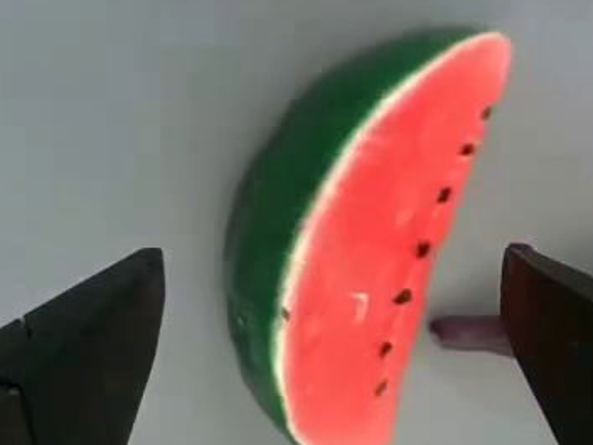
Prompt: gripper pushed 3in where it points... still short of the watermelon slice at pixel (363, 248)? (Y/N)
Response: N

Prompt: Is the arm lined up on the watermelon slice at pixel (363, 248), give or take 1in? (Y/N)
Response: Y

